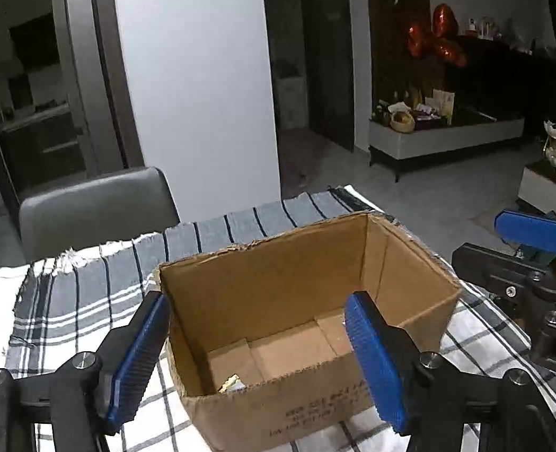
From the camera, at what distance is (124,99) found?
1.116 m

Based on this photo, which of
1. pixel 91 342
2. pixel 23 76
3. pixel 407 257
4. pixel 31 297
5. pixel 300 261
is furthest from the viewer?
pixel 23 76

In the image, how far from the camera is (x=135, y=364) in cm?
7.9

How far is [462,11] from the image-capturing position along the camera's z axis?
2.171 metres

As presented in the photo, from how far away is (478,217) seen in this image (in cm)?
185.7

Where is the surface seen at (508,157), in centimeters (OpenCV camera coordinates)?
(237.1, -66.0, 267.0)

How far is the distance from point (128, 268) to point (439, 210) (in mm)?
1968

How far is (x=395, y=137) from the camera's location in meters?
2.182

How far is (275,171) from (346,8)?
5.892 feet

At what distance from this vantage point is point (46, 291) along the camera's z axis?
0.471 metres

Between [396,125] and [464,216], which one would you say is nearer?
[464,216]

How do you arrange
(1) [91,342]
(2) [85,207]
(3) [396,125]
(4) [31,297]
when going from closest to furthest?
(1) [91,342] → (4) [31,297] → (2) [85,207] → (3) [396,125]

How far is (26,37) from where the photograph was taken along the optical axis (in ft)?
6.997

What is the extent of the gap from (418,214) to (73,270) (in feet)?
6.315

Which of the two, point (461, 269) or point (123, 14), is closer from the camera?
point (461, 269)

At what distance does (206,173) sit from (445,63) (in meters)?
2.151

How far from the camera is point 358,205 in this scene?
654 millimetres

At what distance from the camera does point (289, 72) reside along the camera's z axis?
3.305 metres

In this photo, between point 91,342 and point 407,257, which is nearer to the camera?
point 407,257

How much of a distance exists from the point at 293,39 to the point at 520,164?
2716 mm

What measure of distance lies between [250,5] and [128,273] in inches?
44.98

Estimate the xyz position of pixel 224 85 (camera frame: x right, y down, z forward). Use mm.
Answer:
(-215, -574, 1237)

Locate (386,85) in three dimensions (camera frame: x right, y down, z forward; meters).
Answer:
(0.874, -1.098, 2.305)
